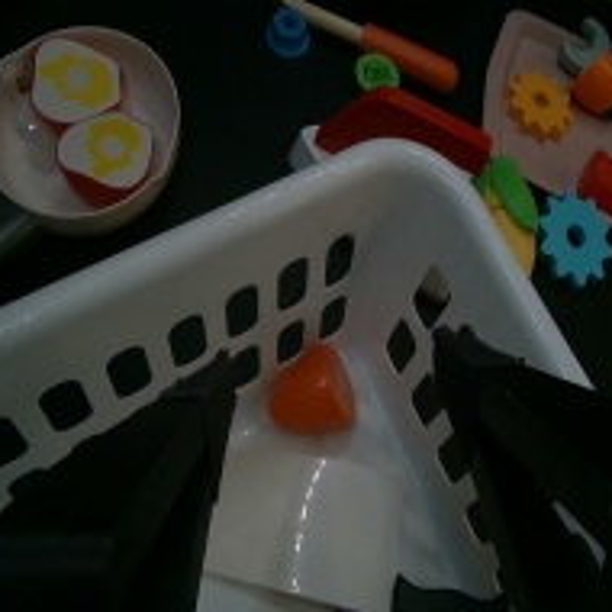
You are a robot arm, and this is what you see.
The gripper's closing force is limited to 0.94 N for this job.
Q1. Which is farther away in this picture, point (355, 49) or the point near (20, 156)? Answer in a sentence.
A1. It would be point (355, 49).

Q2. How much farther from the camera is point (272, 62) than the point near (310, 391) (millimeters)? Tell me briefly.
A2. Around 116 mm deeper.

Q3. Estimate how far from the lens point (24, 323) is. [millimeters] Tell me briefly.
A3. 166 mm.

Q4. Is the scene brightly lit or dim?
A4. The scene is dim, with a dark background and muted light.

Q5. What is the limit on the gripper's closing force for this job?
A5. The gripper's closing force is limited to 0.94 N.

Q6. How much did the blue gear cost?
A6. The photo doesn't show the price of the blue gear, so I can't tell.

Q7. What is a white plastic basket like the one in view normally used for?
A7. Holding or carrying items

